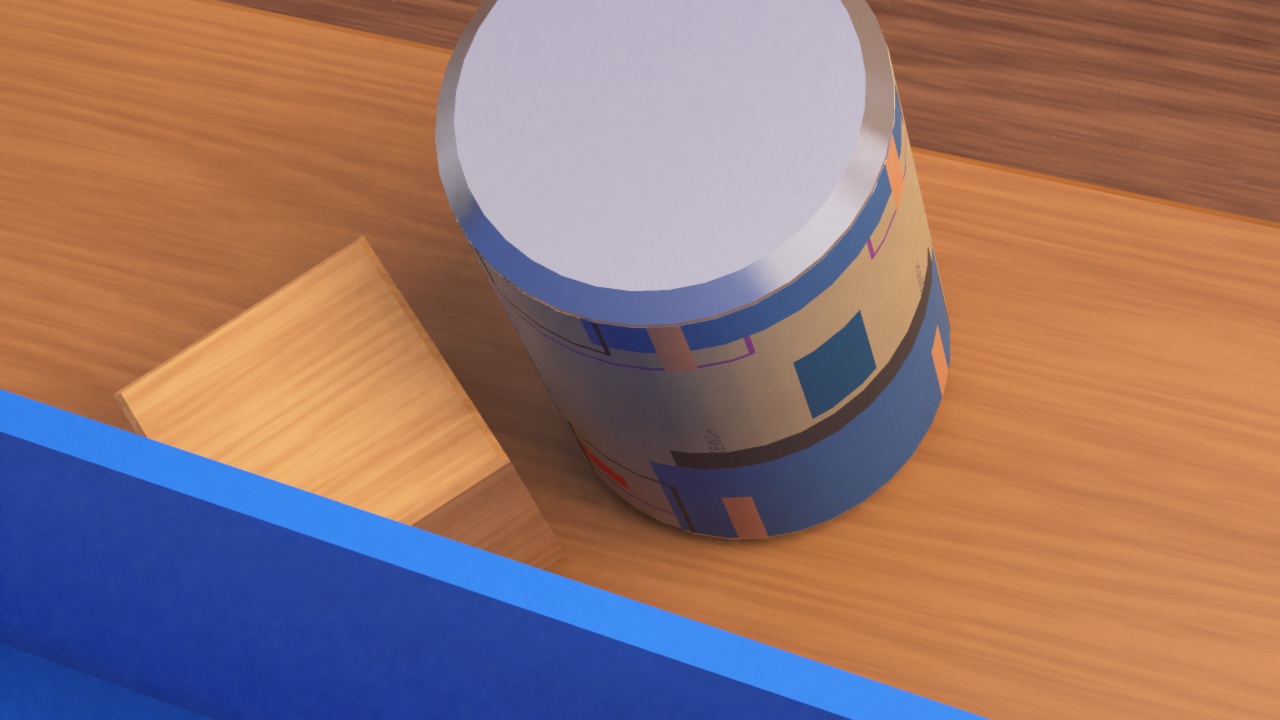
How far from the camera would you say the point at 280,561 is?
0.468m

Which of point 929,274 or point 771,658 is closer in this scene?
point 771,658

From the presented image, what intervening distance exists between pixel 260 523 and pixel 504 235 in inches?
3.56

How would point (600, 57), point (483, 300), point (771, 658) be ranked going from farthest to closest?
1. point (483, 300)
2. point (600, 57)
3. point (771, 658)

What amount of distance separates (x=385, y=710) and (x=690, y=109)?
0.357 feet

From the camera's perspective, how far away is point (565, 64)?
1.754 feet

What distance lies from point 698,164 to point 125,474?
0.376 feet

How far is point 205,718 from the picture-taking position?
61.9 centimetres

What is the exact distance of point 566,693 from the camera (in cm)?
47.6

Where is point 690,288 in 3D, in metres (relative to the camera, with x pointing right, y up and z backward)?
(0.008, 0.011, -0.517)

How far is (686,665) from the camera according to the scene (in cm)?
43.1

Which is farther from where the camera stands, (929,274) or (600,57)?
(929,274)

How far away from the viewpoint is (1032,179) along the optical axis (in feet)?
2.080

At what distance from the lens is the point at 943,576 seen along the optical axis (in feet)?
1.993

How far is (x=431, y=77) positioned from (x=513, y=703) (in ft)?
0.656

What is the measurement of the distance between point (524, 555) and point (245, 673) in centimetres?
6.9

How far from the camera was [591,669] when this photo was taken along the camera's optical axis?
455 millimetres

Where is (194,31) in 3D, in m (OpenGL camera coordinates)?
(-0.090, 0.066, -0.678)

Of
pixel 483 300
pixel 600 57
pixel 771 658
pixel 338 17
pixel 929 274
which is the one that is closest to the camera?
pixel 771 658

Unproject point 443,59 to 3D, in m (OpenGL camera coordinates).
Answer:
(-0.039, 0.060, -0.666)

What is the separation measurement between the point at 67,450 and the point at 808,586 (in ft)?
0.626

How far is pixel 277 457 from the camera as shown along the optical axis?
58.1 centimetres
